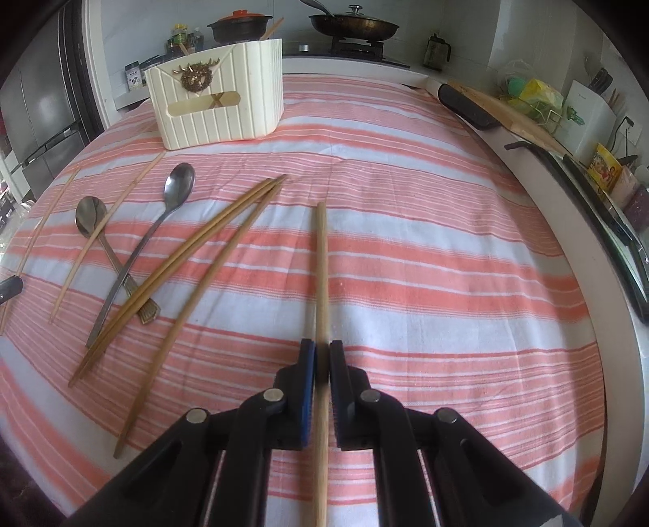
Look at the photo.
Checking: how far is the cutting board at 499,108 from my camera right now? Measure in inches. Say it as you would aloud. ten inches
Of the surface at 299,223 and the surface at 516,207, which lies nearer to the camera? the surface at 299,223
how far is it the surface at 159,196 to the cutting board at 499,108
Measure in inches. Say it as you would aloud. twenty inches
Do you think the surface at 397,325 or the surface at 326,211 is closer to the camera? the surface at 397,325
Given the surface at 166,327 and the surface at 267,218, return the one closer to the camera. the surface at 166,327
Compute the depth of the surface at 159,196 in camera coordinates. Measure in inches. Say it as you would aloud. eight inches
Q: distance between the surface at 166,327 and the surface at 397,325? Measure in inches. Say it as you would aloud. six inches
